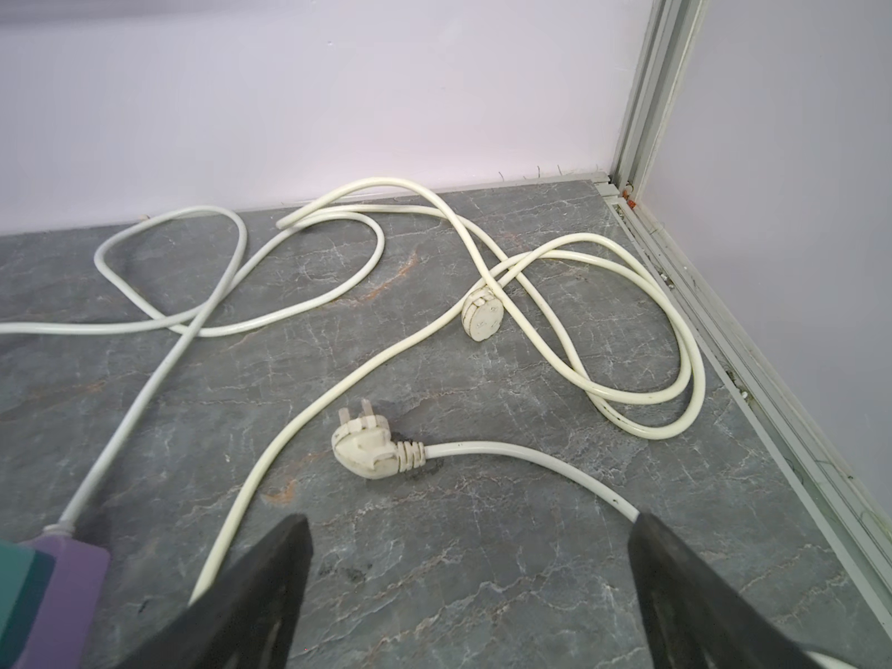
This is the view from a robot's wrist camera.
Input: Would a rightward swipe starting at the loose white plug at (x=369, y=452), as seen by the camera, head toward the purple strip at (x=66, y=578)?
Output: No.
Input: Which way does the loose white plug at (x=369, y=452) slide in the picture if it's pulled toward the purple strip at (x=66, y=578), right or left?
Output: Left.
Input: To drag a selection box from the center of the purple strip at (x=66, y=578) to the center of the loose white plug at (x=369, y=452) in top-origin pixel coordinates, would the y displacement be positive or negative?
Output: Negative.
